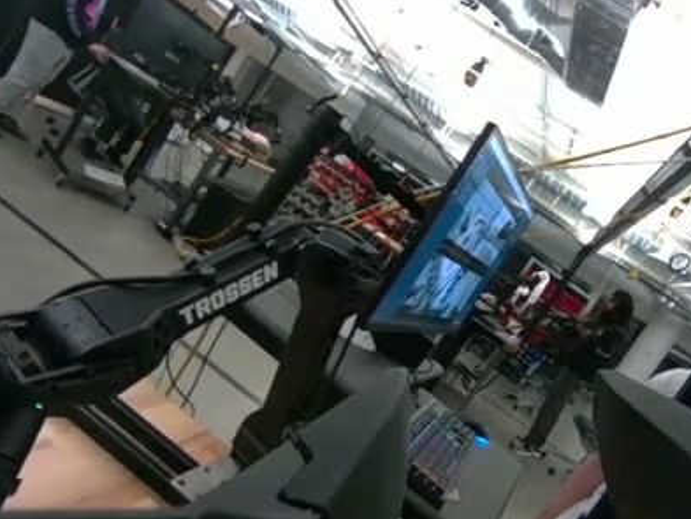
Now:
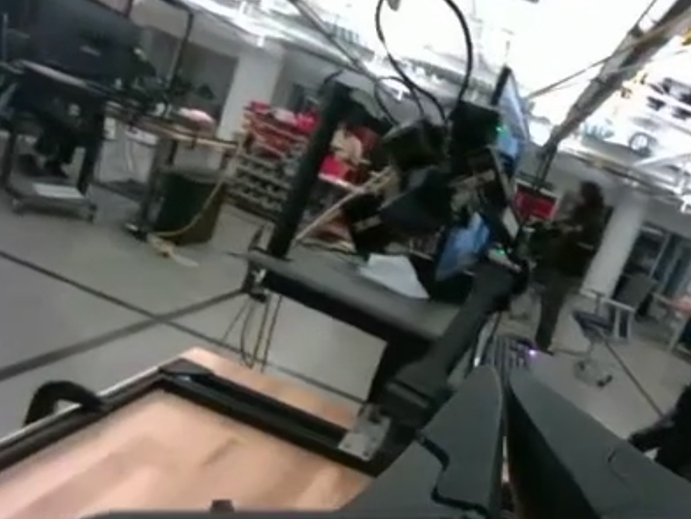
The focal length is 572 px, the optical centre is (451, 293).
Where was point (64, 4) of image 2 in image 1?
[164, 13]
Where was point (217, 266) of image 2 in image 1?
hidden
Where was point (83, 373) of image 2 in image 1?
hidden
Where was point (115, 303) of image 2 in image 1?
hidden
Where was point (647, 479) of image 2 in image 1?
on the gripper
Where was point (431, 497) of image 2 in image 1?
on the gripper
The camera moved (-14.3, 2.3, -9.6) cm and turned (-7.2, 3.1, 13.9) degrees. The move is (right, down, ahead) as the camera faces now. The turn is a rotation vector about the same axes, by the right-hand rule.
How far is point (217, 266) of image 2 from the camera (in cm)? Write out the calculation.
Same point in image 1: hidden, so can't triangulate
Estimated depth ≈ 379.9 cm
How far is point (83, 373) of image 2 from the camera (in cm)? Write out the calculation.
Same point in image 1: hidden, so can't triangulate
Estimated depth ≈ 225.1 cm
